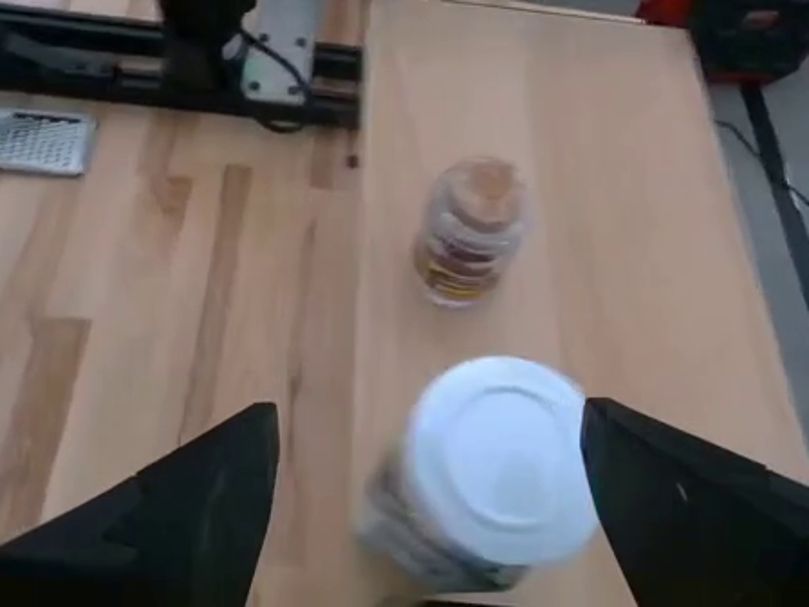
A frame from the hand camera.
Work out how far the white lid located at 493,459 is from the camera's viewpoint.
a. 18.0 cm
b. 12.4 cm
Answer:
b.
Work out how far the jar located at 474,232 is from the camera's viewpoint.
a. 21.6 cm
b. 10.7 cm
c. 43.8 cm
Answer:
a.
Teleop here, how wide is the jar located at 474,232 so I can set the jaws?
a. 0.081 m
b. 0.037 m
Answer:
b.
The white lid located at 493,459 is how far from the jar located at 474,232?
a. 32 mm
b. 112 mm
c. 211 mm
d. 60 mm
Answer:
b.
